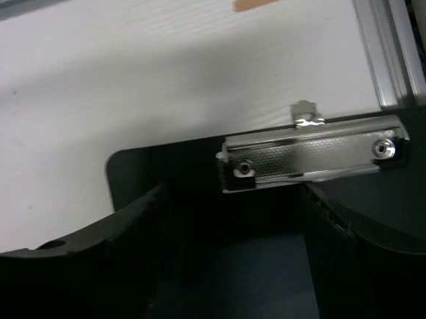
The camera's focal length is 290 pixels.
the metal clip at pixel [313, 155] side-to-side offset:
4.0 cm to the right
